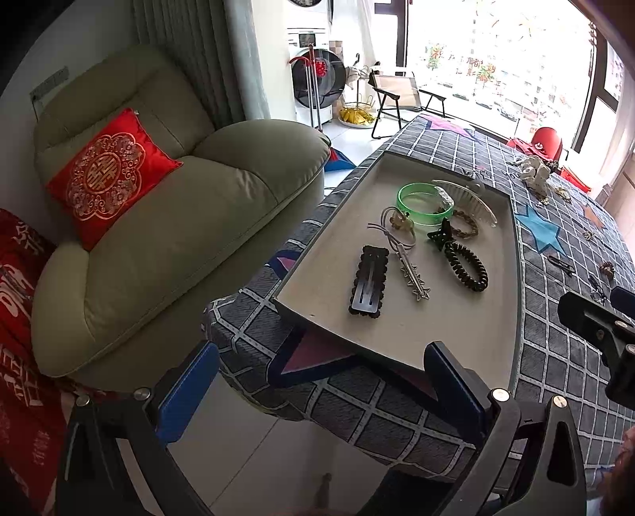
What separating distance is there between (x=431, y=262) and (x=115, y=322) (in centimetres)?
57.4

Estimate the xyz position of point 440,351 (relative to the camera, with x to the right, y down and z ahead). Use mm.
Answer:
(51, 34, 91)

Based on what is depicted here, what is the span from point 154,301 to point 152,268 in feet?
0.223

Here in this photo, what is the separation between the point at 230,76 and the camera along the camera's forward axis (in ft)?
2.120

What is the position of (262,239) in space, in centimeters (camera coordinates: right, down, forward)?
(-13.6, -7.7, 57.2)

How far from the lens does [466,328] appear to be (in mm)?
197

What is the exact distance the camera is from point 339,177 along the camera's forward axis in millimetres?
1316

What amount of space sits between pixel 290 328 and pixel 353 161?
1451mm

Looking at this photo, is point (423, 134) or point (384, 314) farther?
point (423, 134)

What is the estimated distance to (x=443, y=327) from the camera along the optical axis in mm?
200

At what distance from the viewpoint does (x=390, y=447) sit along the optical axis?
14.5 cm

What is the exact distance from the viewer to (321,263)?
0.796 ft

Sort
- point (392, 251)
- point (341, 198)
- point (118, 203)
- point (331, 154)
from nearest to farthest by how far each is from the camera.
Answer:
point (392, 251)
point (341, 198)
point (118, 203)
point (331, 154)

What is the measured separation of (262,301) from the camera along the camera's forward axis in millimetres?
232

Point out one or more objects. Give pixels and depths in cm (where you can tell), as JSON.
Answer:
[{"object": "red cushion", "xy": [105, 177]}, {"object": "black coil hair tie", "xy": [466, 267]}, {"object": "shallow grey tray", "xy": [445, 334], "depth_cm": 19.7}, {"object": "green armchair", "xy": [159, 222], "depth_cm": 46.4}, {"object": "black snap clip", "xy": [368, 282], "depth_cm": 22.8}, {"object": "green bangle", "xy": [423, 203]}]

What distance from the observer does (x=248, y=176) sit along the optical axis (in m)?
0.515

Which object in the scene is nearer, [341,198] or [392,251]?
[392,251]

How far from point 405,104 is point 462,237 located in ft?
5.573
